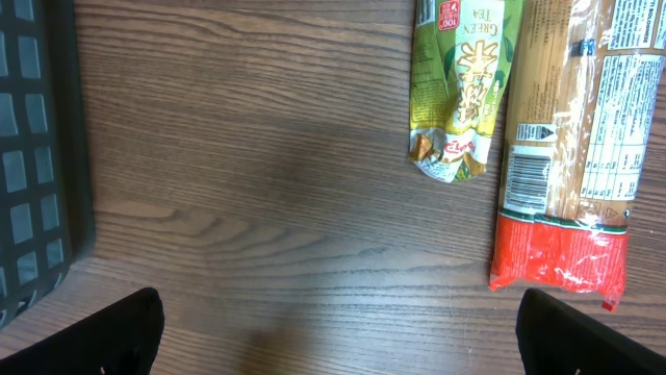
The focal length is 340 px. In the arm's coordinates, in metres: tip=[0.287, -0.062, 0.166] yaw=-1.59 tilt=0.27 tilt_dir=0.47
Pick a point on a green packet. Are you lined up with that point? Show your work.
Green packet: at (465, 32)
Going straight down, the gripper lands at: (362, 183)
Offset right in the picture ≈ 0.057 m
Offset up in the picture ≈ 0.099 m
Picture right, in the arm's axes = (cos(yaw), sin(yaw)) = (cos(-1.59), sin(-1.59)) = (-0.019, -1.000)
Picture up, in the arm's axes = (-sin(yaw), cos(yaw)) = (1.000, -0.019)
Move = offset right × picture right + offset up × picture up = 0.057 × (-0.019, -1.000) + 0.099 × (1.000, -0.019) = (0.098, -0.059) m
Goal = tip + move = (0.287, -0.062) + (0.098, -0.059) = (0.385, -0.121) m
Distance to move = √(0.098² + (-0.059)²) = 0.114 m
Lined up (within 0.02 m)? 0.114 ≥ 0.02, so no
